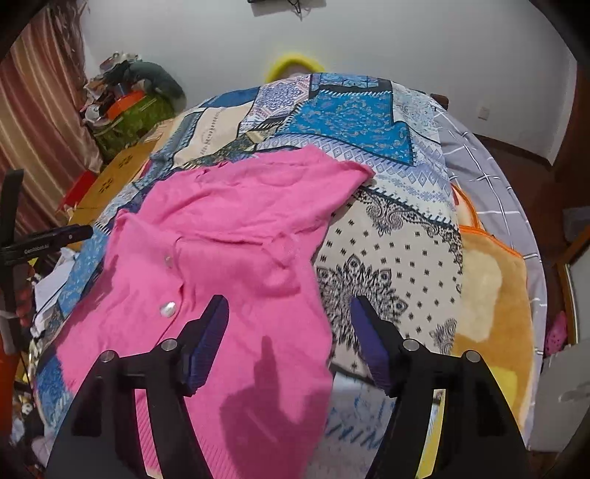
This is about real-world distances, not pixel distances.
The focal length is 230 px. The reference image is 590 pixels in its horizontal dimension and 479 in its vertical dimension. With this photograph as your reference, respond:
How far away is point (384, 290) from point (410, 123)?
361 mm

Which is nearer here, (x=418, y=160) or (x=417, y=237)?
(x=417, y=237)

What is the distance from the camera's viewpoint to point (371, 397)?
0.461 feet

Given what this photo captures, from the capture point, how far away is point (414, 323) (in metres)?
0.191

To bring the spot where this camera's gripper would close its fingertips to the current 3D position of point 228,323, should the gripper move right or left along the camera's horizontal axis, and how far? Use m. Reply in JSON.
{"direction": "left", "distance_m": 0.052}

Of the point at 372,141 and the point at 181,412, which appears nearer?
the point at 181,412

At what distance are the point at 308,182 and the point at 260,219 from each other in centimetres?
7.1

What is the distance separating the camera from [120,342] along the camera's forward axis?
6.06 inches

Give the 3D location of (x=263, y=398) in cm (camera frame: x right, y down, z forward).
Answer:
(-1.8, 11.1, 13.6)

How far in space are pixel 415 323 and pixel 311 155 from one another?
0.255m

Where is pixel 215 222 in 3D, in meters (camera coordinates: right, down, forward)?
(-0.080, -0.025, 0.241)

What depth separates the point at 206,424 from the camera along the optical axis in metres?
0.119

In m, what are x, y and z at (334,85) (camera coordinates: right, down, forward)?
(0.119, -0.413, 0.474)

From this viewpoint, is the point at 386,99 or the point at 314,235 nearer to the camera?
the point at 314,235

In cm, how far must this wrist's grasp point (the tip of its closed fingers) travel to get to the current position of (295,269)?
7.2

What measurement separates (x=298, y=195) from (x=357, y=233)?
7.7 centimetres

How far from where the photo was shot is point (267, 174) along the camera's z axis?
0.274m

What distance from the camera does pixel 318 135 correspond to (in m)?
0.341

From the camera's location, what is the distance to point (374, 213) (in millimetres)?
249

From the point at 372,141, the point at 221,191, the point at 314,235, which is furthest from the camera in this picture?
the point at 372,141

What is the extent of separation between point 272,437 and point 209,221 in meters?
0.218

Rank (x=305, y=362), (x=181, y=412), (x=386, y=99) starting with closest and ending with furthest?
(x=181, y=412) → (x=305, y=362) → (x=386, y=99)

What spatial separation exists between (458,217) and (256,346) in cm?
31.2

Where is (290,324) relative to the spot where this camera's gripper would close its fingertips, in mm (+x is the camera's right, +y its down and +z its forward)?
(0, 29, 50)

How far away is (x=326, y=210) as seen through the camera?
0.766 feet

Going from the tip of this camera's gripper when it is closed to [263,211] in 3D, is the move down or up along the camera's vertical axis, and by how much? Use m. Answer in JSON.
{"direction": "up", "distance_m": 0.072}

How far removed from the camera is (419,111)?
405mm
